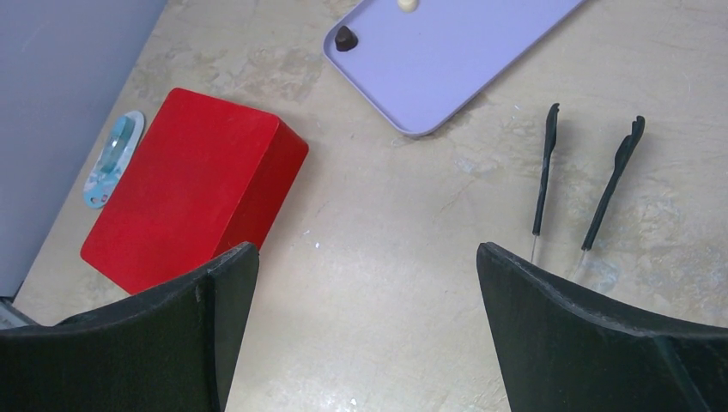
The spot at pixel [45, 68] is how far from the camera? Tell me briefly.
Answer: Around 58.3 cm.
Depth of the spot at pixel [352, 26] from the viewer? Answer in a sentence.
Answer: It's 50.0 cm away.
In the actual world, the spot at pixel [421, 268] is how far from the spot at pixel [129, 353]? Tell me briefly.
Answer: approx 32.1 cm
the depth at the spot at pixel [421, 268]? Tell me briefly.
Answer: 37.5 cm or so.
